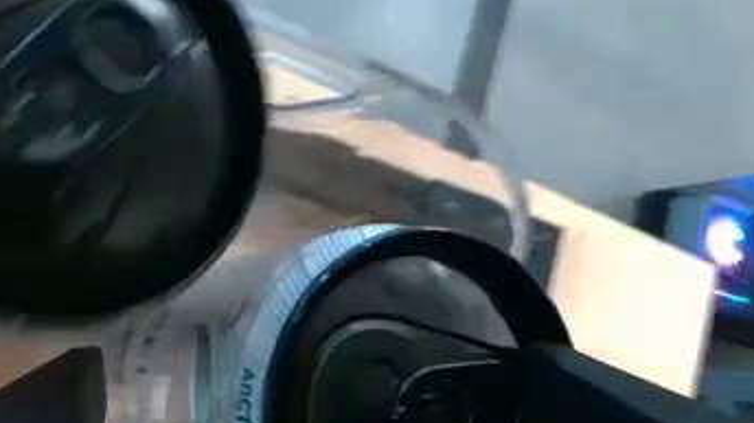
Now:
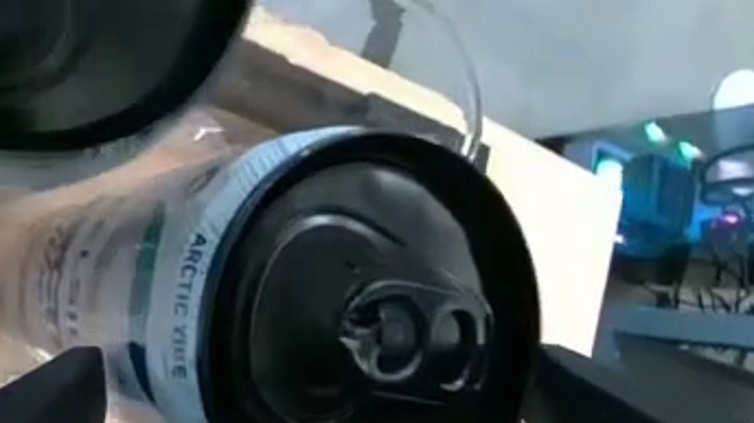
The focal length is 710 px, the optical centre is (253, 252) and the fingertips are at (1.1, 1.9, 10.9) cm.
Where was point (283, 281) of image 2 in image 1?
[332, 391]
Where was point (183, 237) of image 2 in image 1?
[232, 370]
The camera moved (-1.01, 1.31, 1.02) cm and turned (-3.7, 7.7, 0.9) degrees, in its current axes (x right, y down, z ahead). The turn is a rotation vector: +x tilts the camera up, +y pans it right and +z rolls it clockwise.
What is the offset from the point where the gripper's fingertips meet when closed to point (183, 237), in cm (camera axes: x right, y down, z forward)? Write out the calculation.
Same point in image 1: (232, 370)
Lens distortion: small
With the camera's turn undone = (232, 370) rotated by (3.7, -7.7, -0.9) degrees = (138, 326)
Shift in y = 326 - 237 = 89 px
Pixels from centre = 326 - 252 = 74 px
Depth = (focal length * move down - pixels from centre * move ahead) / shift = (710 * 1.31 - 74 * 1.02) / 89 = (930.1 - 75.48) / 89 = 854.62 / 89 = 9.6 cm
Right of the camera = (x - centre x) * depth / focal length = (183 - 253) * 9.6 / 710 = -0.9 cm
Down from the camera = (y - centre y) * depth / focal length = (237 - 252) * 9.6 / 710 = -0.2 cm
Offset = (right, down, depth) - fingertips = (-0.9, -0.2, 9.6) - (1.1, 1.9, 10.9) = (-2.0, -2.1, -1.3) cm
Between the fingers? no
